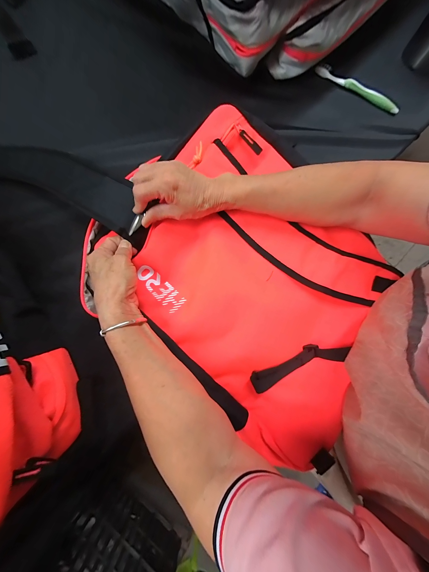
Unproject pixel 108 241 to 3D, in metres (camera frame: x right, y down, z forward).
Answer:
(-0.155, -0.066, 0.285)

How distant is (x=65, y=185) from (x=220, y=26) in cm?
37.7

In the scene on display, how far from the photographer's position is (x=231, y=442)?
0.213 metres

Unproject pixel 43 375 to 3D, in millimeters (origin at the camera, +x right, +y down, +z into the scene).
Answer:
(-225, 118, 255)

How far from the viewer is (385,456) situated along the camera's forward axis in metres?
0.162

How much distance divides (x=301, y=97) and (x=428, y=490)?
59.3 centimetres

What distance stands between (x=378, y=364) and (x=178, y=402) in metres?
0.213

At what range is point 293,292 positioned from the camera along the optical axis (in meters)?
0.315

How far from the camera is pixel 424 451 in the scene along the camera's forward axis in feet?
0.438

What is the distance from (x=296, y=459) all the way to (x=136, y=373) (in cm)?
24.7

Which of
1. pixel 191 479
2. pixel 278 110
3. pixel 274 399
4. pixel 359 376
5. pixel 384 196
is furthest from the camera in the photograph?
pixel 278 110

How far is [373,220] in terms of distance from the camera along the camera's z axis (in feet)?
0.856

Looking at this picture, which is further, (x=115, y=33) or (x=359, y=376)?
(x=115, y=33)

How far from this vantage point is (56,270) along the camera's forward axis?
0.357 m

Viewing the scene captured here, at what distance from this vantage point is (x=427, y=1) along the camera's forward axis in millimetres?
433

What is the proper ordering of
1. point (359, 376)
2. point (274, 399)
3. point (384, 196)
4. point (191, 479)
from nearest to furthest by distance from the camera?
point (191, 479) < point (359, 376) < point (384, 196) < point (274, 399)

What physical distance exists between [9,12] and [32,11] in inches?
2.10

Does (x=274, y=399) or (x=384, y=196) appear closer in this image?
(x=384, y=196)

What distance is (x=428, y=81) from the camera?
416 millimetres

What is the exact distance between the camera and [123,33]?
1.365 ft

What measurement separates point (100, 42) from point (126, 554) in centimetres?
112.2

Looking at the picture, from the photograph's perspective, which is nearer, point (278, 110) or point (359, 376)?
point (359, 376)

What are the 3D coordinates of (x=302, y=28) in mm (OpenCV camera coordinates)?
(146, -428, 322)
